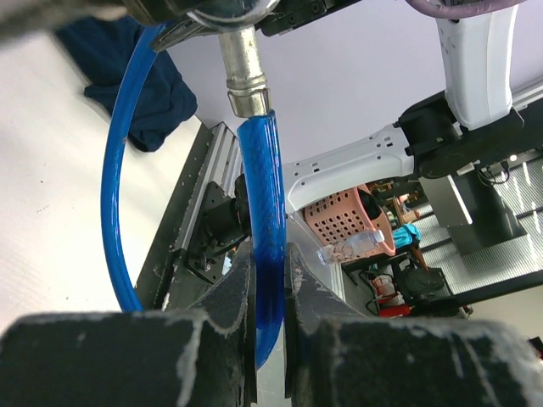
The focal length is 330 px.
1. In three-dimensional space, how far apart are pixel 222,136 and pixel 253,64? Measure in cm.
69.1
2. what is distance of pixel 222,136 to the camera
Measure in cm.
75.9
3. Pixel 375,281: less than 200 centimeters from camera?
No
